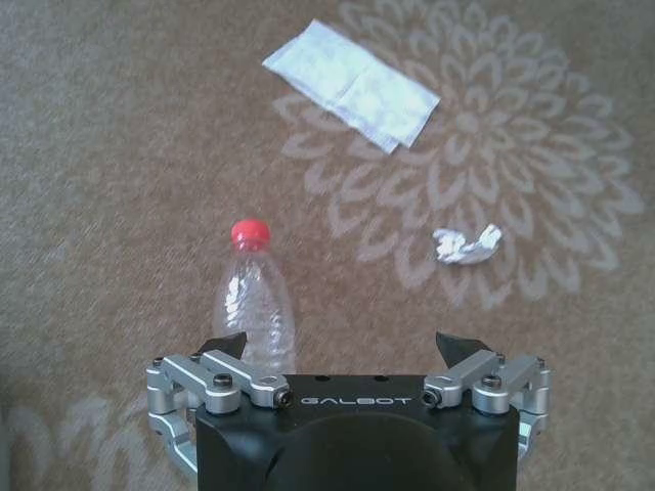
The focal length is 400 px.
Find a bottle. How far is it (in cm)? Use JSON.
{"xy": [255, 304], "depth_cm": 31.4}
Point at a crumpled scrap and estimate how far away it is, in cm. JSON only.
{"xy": [467, 246], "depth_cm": 39.7}
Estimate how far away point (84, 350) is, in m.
0.325
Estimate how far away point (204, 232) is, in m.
0.378
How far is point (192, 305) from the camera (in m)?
0.352
